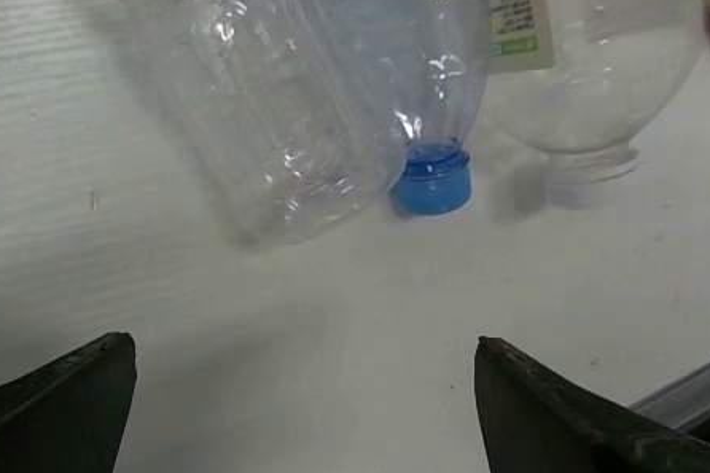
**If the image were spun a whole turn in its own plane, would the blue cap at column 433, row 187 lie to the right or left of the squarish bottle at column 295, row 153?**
right

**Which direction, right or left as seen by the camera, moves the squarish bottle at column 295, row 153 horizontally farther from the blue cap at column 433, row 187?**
left

